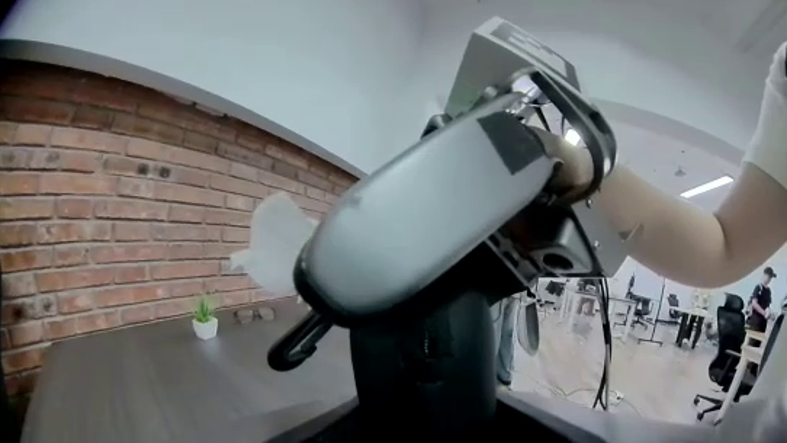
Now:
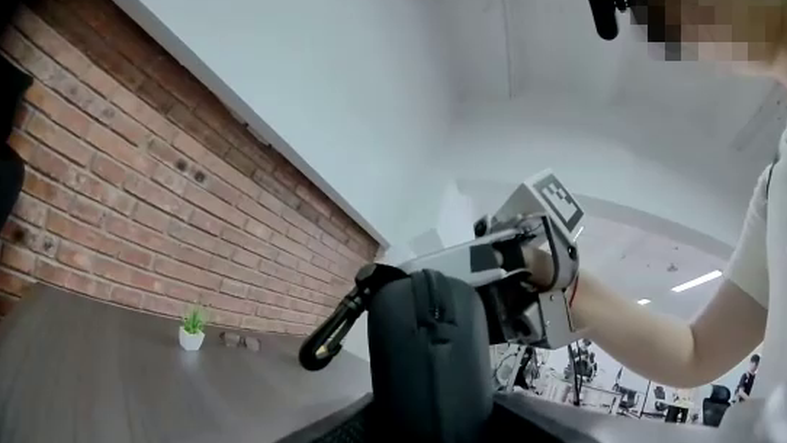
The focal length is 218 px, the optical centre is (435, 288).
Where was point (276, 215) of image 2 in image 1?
[253, 182]
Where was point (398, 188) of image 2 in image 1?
[373, 119]
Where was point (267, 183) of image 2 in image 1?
[234, 153]
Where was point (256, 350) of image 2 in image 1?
[272, 319]
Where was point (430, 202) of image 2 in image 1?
[411, 128]
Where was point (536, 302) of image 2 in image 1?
moved
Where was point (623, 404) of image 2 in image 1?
[638, 312]
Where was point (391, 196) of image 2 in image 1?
[367, 130]
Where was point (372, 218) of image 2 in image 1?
[353, 158]
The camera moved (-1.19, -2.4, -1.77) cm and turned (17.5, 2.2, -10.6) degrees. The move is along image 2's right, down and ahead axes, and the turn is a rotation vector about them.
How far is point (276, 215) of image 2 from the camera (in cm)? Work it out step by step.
Match in image 1: (253, 182)
Lens distortion: too large to triangulate
Depth by eye ≈ 72.9 cm
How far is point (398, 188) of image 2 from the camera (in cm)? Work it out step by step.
Match in image 1: (373, 119)
Lens distortion: too large to triangulate
Depth by eye ≈ 125.8 cm
